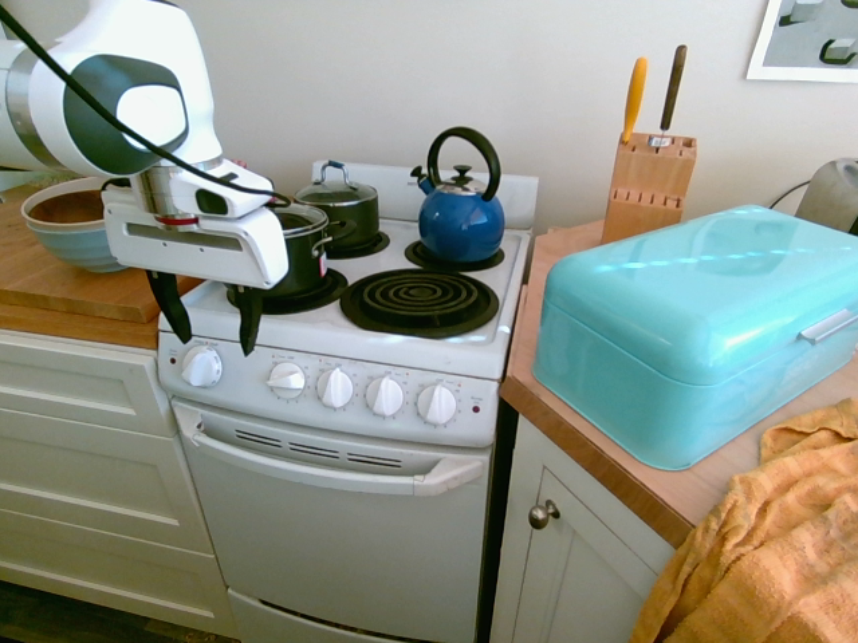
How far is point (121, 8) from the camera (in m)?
0.41
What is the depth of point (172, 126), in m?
0.42
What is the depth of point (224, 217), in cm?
49.9
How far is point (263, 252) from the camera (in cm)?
51.3
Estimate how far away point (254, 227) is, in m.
0.50
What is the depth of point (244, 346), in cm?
59.5
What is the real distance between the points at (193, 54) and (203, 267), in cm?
20.0
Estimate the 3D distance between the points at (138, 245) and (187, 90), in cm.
18.4
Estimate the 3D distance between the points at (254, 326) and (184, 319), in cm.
9.3
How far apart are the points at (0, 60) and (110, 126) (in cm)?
8.9
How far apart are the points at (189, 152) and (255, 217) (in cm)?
7.9
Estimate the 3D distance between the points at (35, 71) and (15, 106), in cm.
2.9
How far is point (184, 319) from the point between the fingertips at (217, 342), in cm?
4.7
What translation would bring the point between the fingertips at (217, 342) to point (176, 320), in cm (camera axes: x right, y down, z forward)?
-4.3, -2.5, -1.3
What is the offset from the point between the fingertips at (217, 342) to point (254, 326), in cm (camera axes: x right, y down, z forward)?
5.1, -1.9, -2.6
